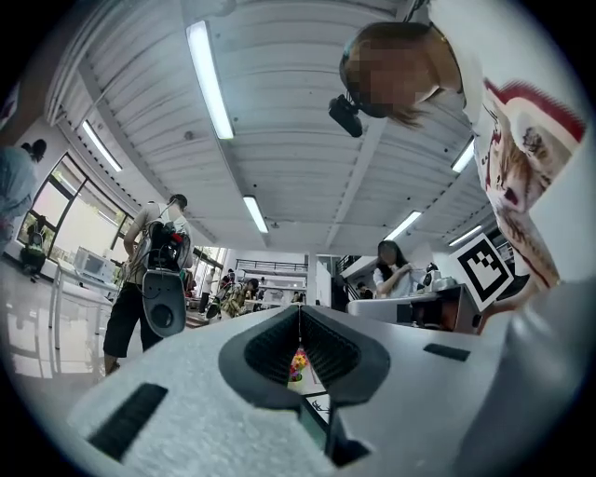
Checking: how far is the surface at column 266, row 286 from the surface at column 354, row 156 in feet? Digits only. -> 11.4
Estimate how far from the lens the surface at column 354, row 156 is. Measure in feet. Digits only. -> 5.9
Tell me the distance from the viewpoint to the surface at column 370, row 133. Measure in feet. Digits only. -> 4.6
Tell me the distance between the camera and the surface at column 228, row 246. Measure in feet. Digits only. -> 15.5
The surface at column 403, row 194 is how far from the camera in feet? Digits only. -> 7.6
Say how far the surface at column 202, row 232 is from the surface at column 228, row 246. Measure in feet. Digits only. -> 3.5
